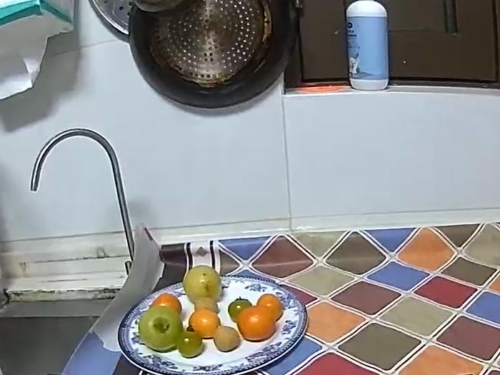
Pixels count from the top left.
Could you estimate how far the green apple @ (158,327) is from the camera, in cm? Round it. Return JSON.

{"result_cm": 45}

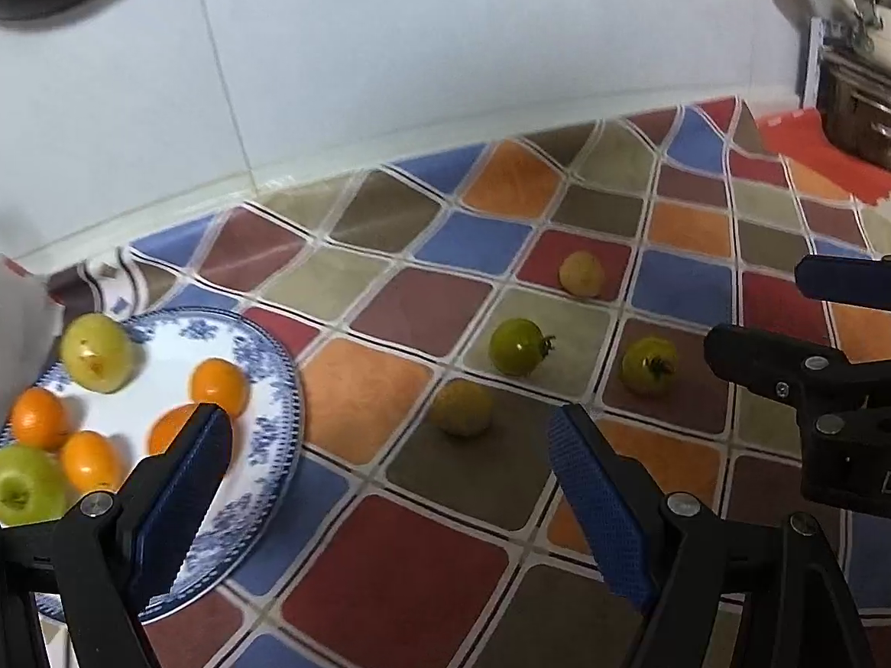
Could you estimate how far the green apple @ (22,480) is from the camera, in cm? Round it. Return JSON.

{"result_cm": 16}

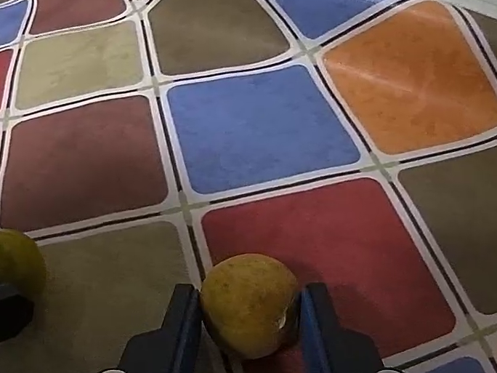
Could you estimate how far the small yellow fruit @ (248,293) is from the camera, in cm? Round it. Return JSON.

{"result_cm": 11}

